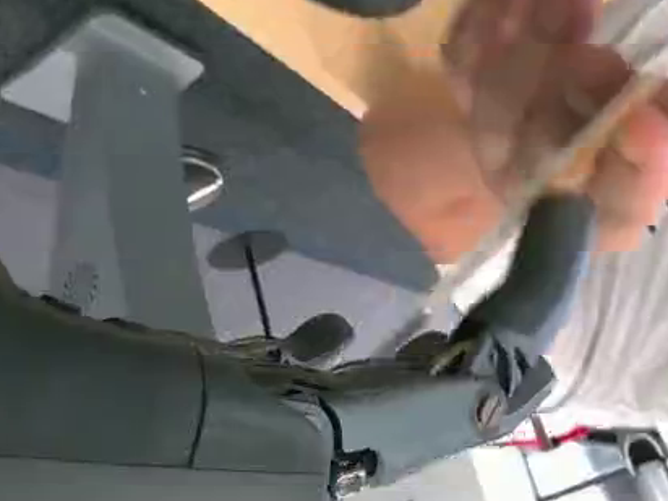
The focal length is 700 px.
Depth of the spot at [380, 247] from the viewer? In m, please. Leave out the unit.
2.94

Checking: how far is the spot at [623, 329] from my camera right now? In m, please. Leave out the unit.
0.66

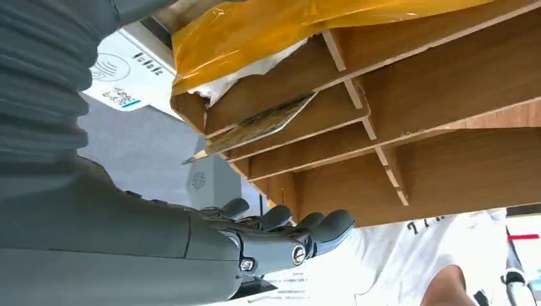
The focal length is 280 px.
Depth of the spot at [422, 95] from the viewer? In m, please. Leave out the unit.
0.16

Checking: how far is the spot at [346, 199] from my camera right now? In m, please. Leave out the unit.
0.25

